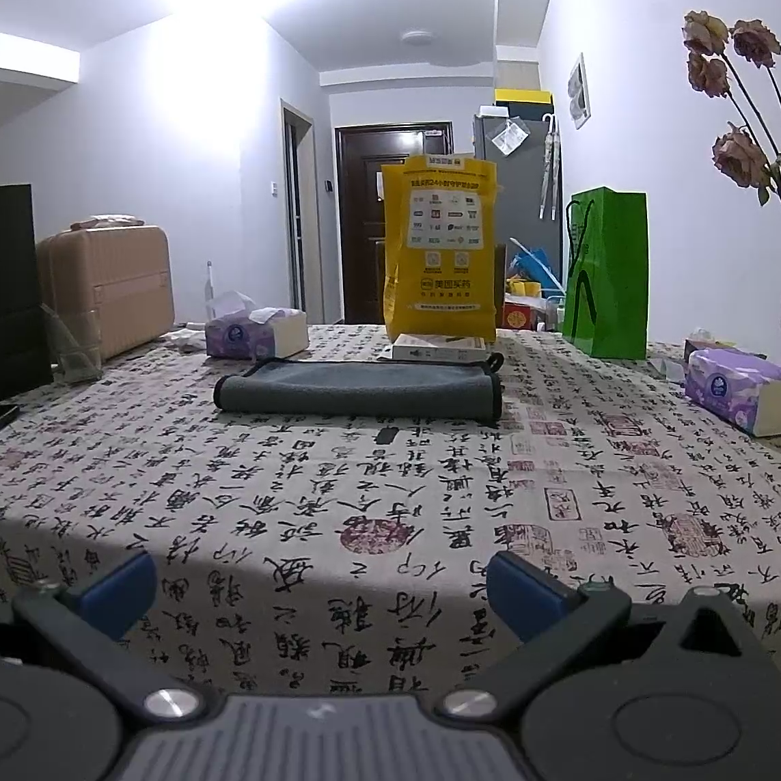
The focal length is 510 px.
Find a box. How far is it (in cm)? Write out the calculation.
Position in the image: (410, 347)
Edges: (392, 347), (488, 350)
Apparent span = sqrt((488 - 392)^2 + (350 - 347)^2) = 96 px
True span ≈ 13.5 cm
Depth = focal length * true span / apparent span = 510 * 13.5 / 96 = 71.7 cm
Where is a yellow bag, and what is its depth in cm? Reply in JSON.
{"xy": [437, 199], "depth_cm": 69.9}
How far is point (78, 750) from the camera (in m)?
0.044
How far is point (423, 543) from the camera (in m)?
0.292
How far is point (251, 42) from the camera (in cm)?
275.2
